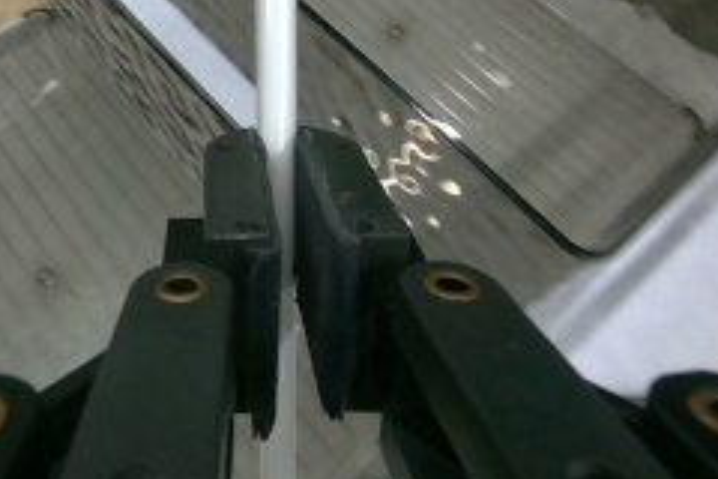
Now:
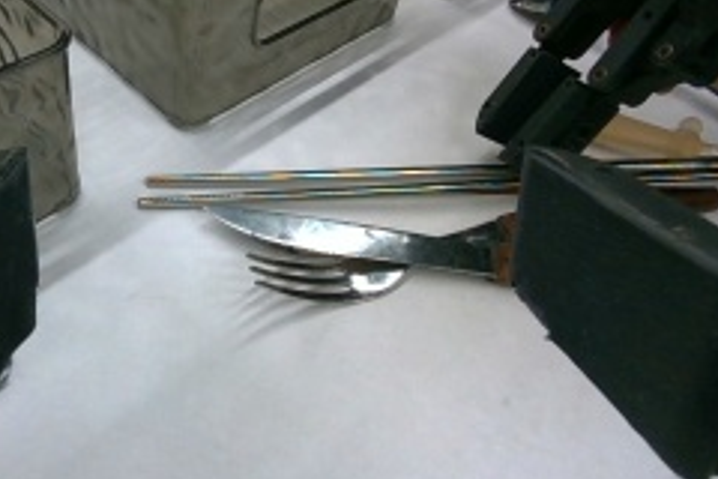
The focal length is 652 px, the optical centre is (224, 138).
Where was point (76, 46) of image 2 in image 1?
hidden
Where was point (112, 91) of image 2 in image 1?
hidden
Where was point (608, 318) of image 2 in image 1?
on the gripper
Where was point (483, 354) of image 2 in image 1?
out of view
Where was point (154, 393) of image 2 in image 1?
out of view
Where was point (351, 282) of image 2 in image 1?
out of view
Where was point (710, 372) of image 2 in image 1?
on the gripper
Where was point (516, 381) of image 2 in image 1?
out of view
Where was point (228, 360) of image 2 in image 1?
out of view
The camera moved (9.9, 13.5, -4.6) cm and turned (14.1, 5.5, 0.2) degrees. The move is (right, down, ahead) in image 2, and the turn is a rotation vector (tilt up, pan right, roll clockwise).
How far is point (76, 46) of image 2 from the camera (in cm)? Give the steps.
Match in image 1: hidden, so can't triangulate
Estimated depth ~ 32.0 cm
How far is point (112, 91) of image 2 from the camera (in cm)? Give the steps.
Match in image 1: hidden, so can't triangulate
Estimated depth ~ 29.8 cm
